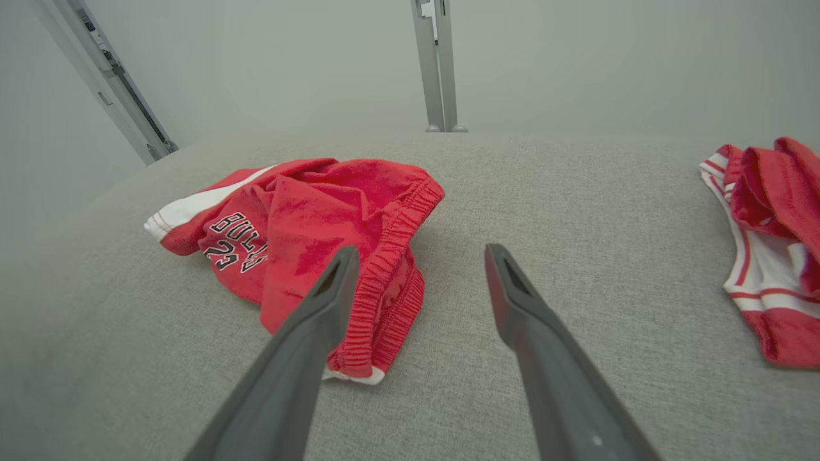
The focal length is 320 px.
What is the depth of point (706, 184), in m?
0.270
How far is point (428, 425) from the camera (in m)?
0.170
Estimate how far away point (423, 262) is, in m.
0.249
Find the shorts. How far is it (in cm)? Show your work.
Pixel: (319, 211)
Opposite edges: (260, 305), (379, 159)
Span in the image = sqrt((379 - 260)^2 + (305 - 159)^2) = 188 px
Physical span ≈ 12.8 cm
Depth = focal length * physical span / span in the image = 320 * 12.8 / 188 = 21.8 cm
